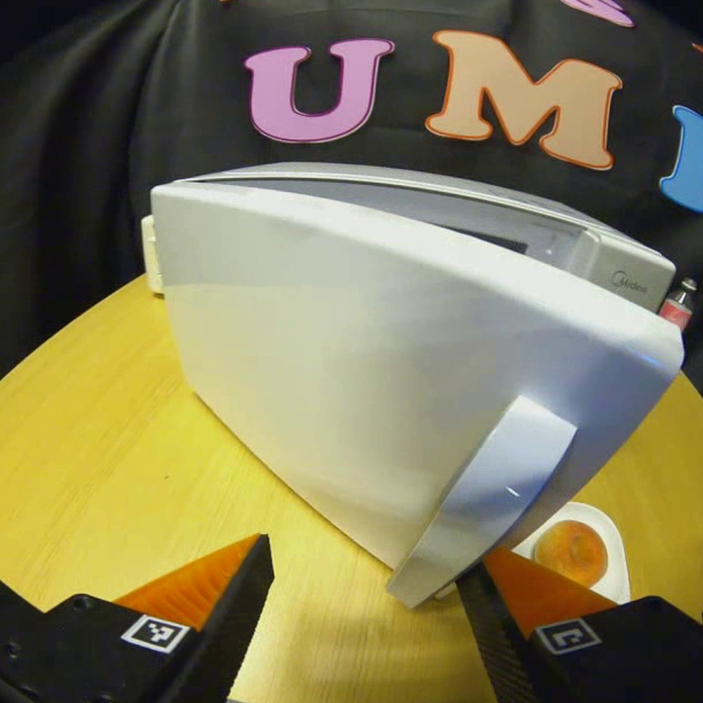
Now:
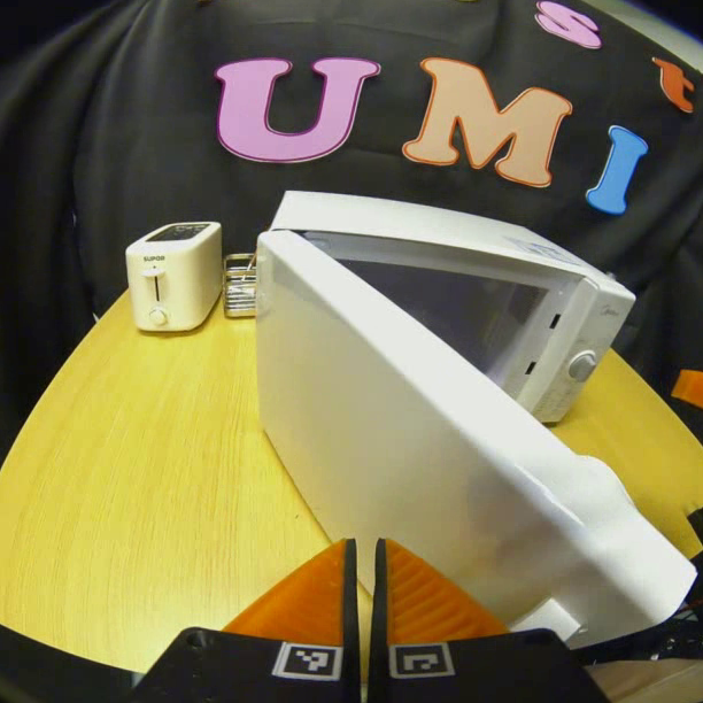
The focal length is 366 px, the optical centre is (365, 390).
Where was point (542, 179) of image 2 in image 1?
[601, 161]
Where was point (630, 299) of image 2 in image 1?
[657, 266]
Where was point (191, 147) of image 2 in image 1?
[231, 133]
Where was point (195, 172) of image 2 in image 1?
[236, 156]
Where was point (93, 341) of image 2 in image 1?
[114, 299]
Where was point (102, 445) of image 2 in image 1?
[63, 386]
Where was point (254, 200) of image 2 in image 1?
hidden
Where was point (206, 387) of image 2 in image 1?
[170, 351]
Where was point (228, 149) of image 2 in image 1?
[260, 132]
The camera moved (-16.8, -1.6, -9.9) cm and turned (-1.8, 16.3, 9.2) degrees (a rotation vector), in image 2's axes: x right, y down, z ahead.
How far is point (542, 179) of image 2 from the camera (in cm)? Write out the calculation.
In image 1: (601, 161)
Lens distortion: too large to triangulate
Depth by eye ≈ 59.1 cm
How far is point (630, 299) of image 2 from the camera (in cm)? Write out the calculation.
In image 1: (657, 266)
Lens distortion: too large to triangulate
Depth by eye ≈ 32.5 cm
